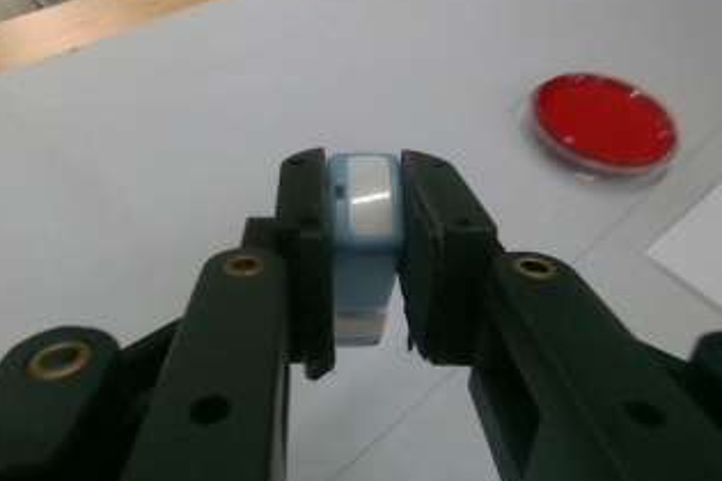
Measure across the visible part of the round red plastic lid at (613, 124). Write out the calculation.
Actual span ~ 7.6 cm
Edge pixels: (532, 105), (674, 140)
Span in the image = sqrt((674 - 532)**2 + (140 - 105)**2) = 146 px
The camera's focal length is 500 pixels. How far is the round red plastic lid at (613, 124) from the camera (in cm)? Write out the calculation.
Distance = focal length * actual span / span in the image = 500 * 7.6 / 146 = 26.0 cm
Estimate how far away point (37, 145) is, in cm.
25.6
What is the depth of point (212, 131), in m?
0.27
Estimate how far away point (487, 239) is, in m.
0.08
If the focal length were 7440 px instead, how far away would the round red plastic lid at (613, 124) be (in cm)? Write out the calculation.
Distance = focal length * actual span / span in the image = 7440 * 7.6 / 146 = 387.3 cm
